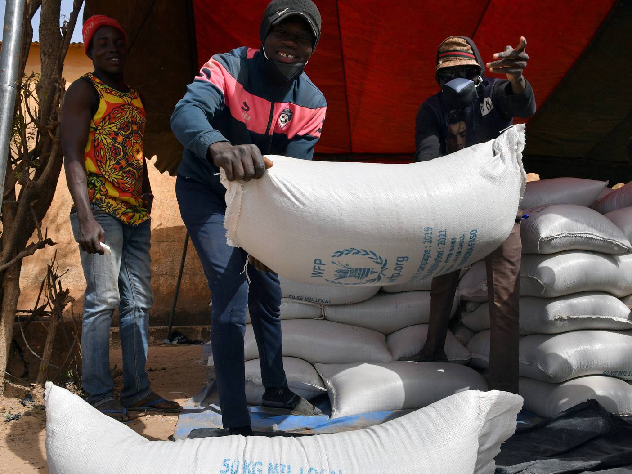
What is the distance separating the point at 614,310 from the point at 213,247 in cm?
182

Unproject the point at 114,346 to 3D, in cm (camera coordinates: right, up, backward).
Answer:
(-167, -90, -489)

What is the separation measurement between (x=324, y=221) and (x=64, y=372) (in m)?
1.95

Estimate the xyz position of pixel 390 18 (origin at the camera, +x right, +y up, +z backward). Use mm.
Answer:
(436, 1276, -3404)

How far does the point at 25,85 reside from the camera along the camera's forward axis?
9.14 ft

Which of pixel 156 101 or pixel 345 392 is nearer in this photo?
pixel 345 392

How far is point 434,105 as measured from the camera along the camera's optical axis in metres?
2.58

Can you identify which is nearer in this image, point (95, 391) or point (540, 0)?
point (95, 391)

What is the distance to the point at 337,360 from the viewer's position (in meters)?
2.69

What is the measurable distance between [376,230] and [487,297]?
1225 millimetres

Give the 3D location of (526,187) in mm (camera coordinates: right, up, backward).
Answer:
(1103, 257, -3031)

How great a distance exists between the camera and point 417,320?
2.89 metres

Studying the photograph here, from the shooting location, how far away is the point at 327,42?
3.66 meters

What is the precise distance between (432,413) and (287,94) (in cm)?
115

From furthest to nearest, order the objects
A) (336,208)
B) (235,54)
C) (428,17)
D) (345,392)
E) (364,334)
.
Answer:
(428,17), (364,334), (345,392), (235,54), (336,208)

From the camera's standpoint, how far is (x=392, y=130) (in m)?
4.27

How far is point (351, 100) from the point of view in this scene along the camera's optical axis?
4055 mm

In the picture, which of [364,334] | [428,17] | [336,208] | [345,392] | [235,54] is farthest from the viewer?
[428,17]

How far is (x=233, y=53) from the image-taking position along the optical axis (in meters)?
1.91

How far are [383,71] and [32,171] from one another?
2.22m

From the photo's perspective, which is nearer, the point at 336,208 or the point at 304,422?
the point at 336,208

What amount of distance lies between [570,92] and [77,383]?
3406 mm

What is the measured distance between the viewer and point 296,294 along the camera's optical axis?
2.85 m
